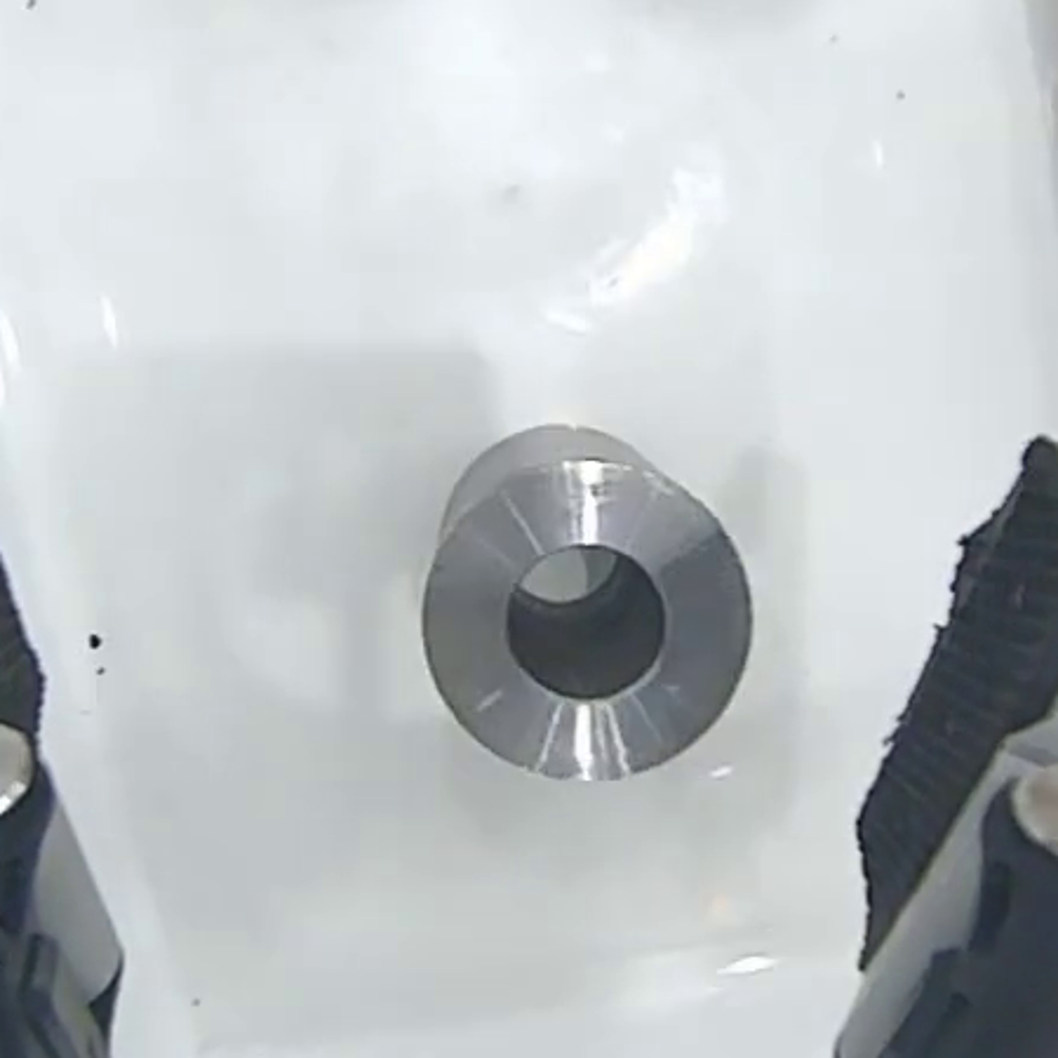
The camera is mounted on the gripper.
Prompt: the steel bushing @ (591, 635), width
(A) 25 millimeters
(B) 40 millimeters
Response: B

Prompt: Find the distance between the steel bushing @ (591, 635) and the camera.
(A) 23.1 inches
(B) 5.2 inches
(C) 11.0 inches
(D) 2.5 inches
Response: B

